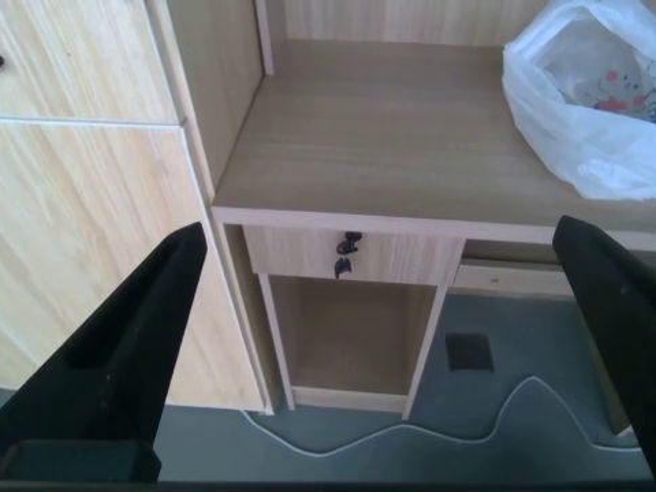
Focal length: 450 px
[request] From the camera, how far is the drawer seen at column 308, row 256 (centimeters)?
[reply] 58.0 centimetres
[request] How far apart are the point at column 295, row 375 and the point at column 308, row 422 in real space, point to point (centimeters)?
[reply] 12.9 centimetres
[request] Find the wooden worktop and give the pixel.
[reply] column 376, row 137
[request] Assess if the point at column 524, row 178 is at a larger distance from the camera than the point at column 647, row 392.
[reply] Yes
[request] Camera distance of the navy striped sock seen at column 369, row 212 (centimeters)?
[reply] I can't answer that: there isn't a navy striped sock in the photo.
